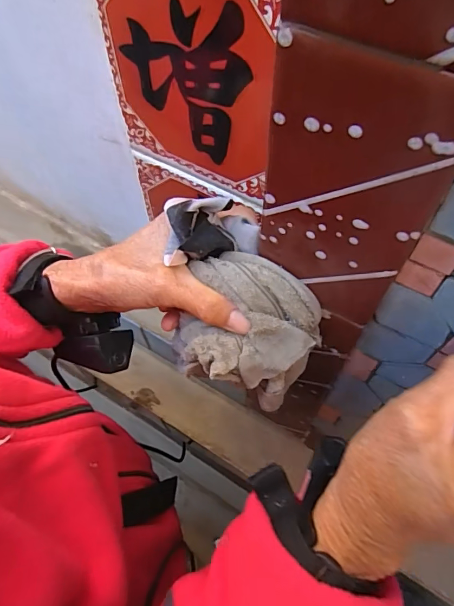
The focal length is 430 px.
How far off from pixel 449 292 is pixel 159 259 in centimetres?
16.1

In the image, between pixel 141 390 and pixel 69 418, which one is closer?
pixel 69 418

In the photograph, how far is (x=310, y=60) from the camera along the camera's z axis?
143mm

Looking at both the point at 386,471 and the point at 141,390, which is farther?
the point at 141,390

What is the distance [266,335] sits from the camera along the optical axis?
0.817 ft

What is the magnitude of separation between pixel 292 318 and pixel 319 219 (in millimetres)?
69

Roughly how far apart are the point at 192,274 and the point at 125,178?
19.6cm

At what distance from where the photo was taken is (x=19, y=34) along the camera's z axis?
323 millimetres

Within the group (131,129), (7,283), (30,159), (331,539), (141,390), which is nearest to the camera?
(331,539)

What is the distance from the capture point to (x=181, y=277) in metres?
0.26

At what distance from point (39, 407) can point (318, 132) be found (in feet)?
0.78

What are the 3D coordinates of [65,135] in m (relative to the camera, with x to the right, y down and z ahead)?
(-0.155, -0.160, 0.408)

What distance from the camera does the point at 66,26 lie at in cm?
29.2

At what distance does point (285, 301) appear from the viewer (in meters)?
0.24

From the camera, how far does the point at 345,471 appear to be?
0.20 m

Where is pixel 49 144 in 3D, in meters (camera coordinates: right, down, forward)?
(-0.185, -0.165, 0.443)

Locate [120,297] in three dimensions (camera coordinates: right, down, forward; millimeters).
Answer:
(-66, -3, 265)

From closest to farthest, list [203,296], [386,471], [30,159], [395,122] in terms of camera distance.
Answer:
1. [395,122]
2. [386,471]
3. [203,296]
4. [30,159]

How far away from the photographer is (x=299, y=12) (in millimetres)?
133

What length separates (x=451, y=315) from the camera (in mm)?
208

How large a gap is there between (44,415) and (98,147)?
243 millimetres

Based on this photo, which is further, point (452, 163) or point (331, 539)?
point (331, 539)

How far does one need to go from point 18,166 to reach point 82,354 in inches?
13.18
